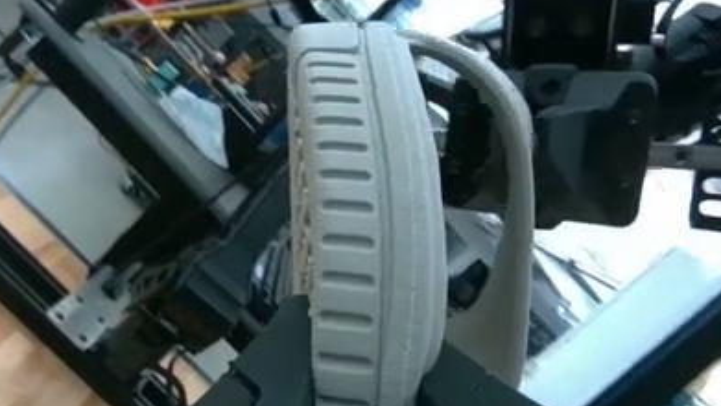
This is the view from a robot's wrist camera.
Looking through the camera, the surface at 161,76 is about 117.8cm away.
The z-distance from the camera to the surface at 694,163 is 25.6cm.
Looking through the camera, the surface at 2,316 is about 50.6cm away.
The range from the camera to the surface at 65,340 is 52.8cm.
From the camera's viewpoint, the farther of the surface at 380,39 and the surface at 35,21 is the surface at 35,21.
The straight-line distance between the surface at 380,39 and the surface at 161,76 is 117.4cm.
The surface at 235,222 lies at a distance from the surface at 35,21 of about 58.3cm.
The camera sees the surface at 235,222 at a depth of 57.3cm.
